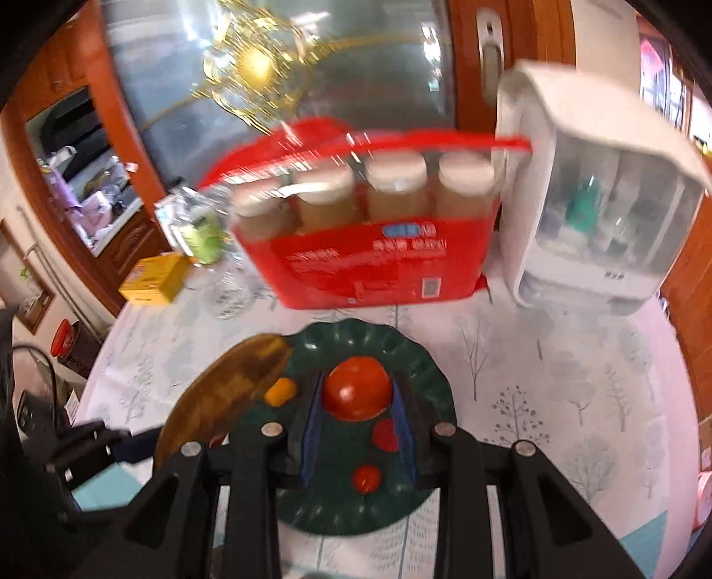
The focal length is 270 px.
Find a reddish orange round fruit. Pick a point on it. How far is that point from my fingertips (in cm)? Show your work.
Where the fingertips would meet: pixel (359, 381), depth ≈ 12.9 cm
Reddish orange round fruit: pixel (357, 389), depth ≈ 10.5 cm
Ahead = object depth - fingertip depth = 10.5 - 12.9 = -2.4 cm
Right of the fingertips ≈ -0.1 cm
Down from the fingertips ≈ -0.4 cm
Total distance = √(ahead² + right² + down²) = √((-2.4)² + (-0.1)² + (-0.4)²) = 2.4 cm
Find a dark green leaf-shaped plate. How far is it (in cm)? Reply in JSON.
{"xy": [329, 507], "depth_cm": 20.8}
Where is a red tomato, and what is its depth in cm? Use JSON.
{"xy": [367, 477], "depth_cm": 21.0}
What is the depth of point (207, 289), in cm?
45.1
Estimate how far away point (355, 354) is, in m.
0.31
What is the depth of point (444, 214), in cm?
23.3
